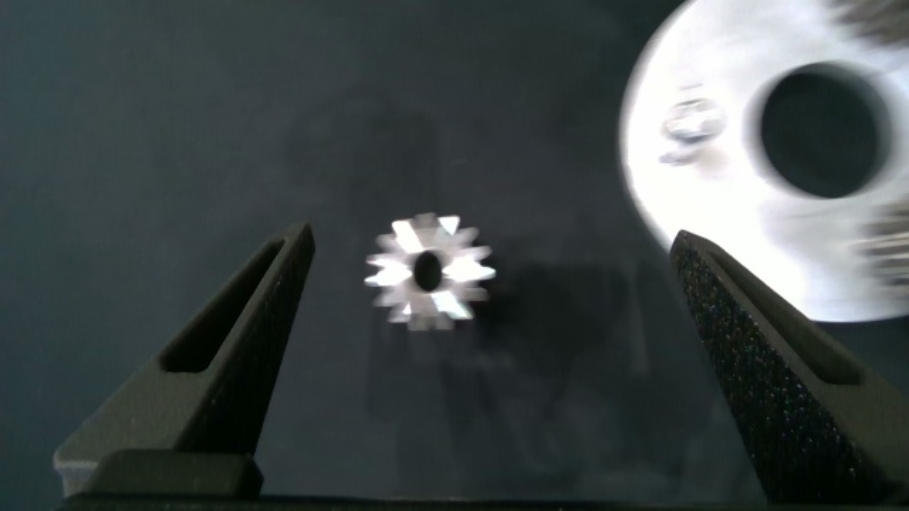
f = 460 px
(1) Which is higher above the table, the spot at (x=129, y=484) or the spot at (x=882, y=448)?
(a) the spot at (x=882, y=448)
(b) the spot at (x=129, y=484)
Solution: (b) the spot at (x=129, y=484)
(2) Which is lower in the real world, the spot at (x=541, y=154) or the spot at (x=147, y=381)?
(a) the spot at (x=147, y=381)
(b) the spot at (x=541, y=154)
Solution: (b) the spot at (x=541, y=154)
